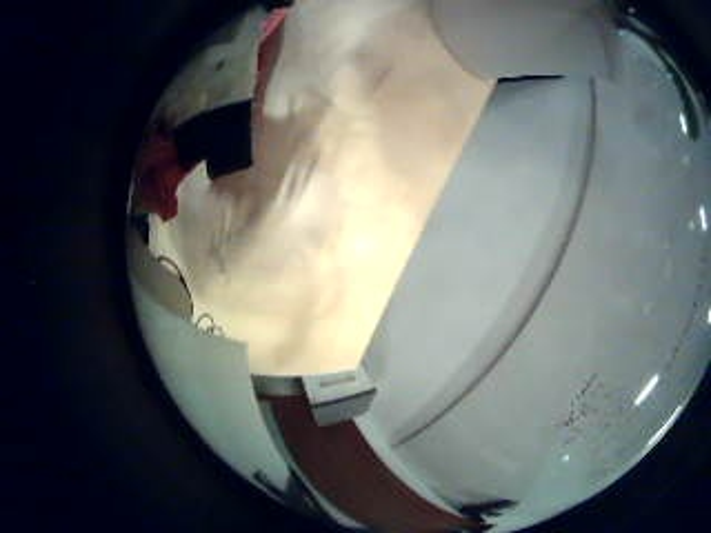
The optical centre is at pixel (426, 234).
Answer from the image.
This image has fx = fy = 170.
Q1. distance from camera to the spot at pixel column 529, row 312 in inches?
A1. 18.7

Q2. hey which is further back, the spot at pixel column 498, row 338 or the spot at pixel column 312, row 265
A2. spot at pixel column 498, row 338

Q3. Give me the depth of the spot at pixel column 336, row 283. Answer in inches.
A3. 7.0

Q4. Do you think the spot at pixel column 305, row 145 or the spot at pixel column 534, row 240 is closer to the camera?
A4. spot at pixel column 305, row 145

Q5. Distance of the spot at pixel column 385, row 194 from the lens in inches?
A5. 7.1

